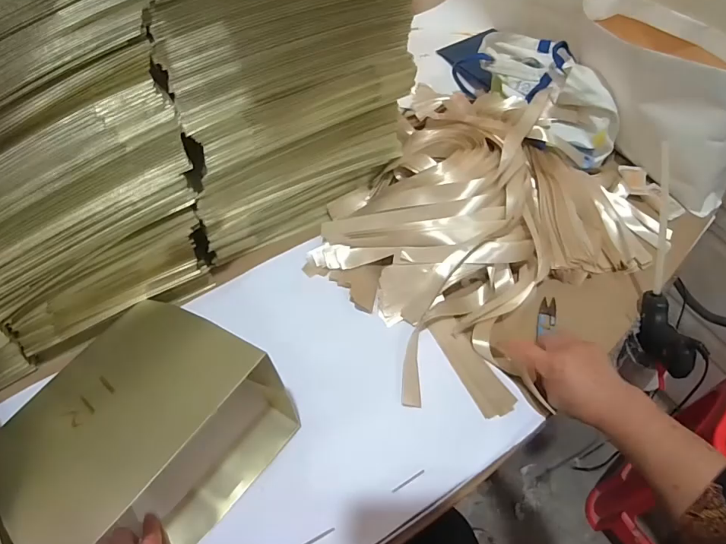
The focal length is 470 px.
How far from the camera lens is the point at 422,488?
0.438 m

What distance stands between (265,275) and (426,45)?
0.831m

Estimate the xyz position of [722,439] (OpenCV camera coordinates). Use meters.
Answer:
(0.660, 0.305, 0.620)

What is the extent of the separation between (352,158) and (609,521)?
1.050m

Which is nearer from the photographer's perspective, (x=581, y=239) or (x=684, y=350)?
(x=684, y=350)

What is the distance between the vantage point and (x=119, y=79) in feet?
1.234

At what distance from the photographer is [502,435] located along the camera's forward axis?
0.468 metres

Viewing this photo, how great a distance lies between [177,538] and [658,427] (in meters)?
0.482

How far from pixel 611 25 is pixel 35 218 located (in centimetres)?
98.1

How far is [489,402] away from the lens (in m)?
0.490

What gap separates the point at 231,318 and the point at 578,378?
16.59 inches

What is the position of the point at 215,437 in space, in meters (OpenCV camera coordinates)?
(-0.156, 0.179, 0.461)

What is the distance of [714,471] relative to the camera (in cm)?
29.6

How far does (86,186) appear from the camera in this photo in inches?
15.62

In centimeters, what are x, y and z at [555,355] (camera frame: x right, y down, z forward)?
(20.0, 8.6, 45.0)

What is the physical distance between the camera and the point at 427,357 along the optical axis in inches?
21.32

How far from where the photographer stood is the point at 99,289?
0.540m

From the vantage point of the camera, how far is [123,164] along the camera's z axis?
0.405 metres

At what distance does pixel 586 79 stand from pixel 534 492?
957 mm
